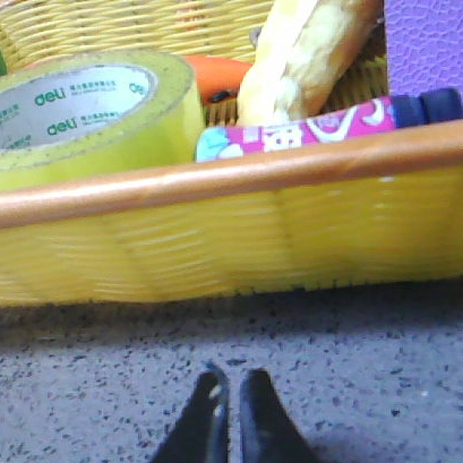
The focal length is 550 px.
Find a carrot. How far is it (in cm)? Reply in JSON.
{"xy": [220, 74], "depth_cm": 28.6}
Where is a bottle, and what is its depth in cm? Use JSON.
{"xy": [386, 113], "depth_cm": 16.3}
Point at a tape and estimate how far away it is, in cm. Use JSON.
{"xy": [92, 113], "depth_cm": 26.5}
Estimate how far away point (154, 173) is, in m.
0.127
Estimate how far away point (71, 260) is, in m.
0.163
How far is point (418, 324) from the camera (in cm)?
17.2
